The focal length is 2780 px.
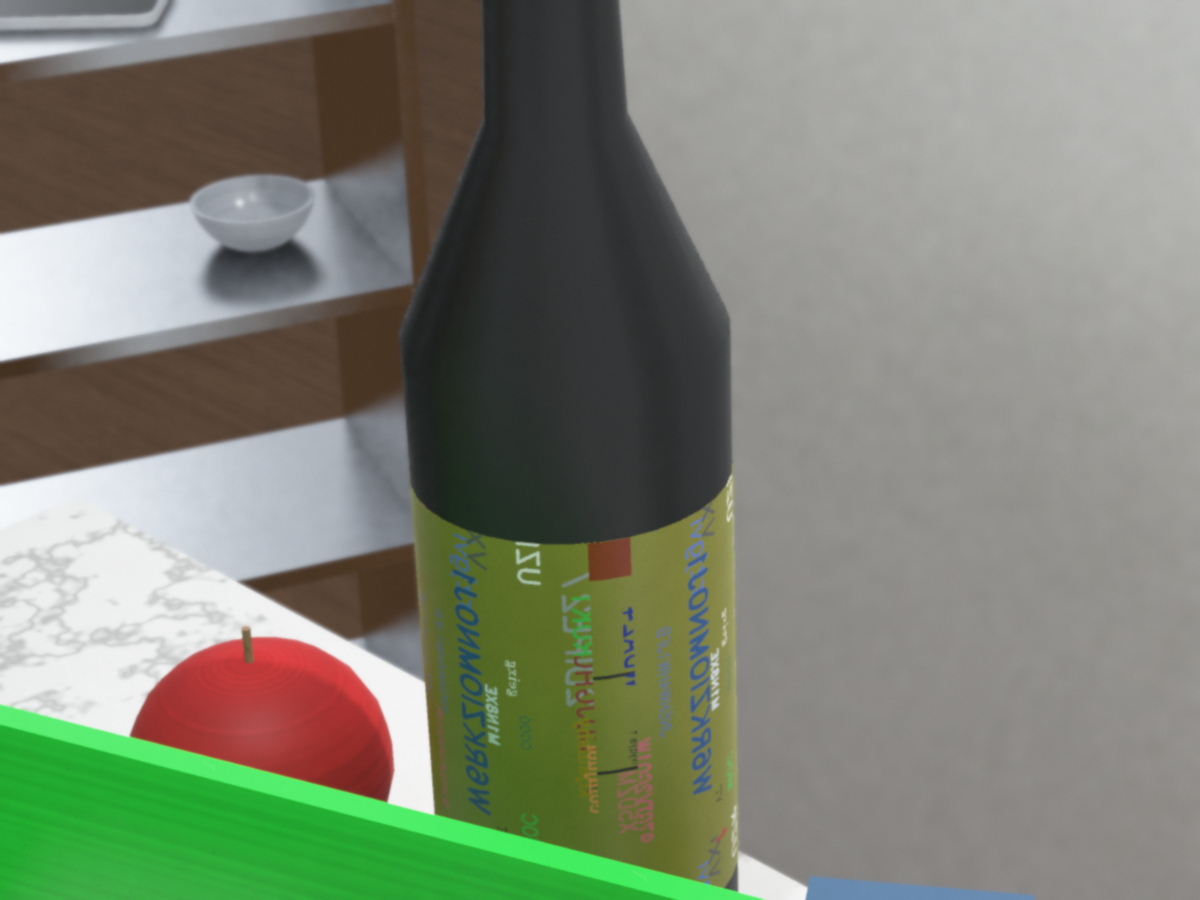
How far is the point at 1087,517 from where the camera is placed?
95.4 cm

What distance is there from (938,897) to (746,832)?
1.624 ft

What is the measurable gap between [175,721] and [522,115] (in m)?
0.216

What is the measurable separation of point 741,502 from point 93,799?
50.1cm

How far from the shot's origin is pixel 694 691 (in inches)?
25.67

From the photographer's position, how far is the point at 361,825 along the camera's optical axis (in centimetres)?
57.8

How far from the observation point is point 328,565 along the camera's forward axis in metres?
1.794

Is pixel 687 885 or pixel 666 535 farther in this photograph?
pixel 666 535

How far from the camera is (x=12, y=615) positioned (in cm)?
89.9

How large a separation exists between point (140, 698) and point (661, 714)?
25.7cm

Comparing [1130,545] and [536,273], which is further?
[1130,545]

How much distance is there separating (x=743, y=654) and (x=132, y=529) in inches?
10.92

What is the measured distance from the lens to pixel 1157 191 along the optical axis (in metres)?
0.884

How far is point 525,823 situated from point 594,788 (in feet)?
0.066

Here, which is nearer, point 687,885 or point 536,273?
point 687,885

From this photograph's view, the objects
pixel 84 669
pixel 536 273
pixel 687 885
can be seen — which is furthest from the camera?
pixel 84 669

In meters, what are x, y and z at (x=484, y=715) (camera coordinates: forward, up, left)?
(0.649, -0.062, 0.027)

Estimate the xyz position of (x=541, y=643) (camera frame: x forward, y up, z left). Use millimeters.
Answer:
(633, -44, 13)

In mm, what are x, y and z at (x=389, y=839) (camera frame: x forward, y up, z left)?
(577, -81, 44)

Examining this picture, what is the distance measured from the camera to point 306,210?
5.823ft

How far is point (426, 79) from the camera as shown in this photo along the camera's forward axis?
372.2 cm

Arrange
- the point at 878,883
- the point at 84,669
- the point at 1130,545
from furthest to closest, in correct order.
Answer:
the point at 1130,545 > the point at 84,669 > the point at 878,883

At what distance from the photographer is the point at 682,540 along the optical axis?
631mm
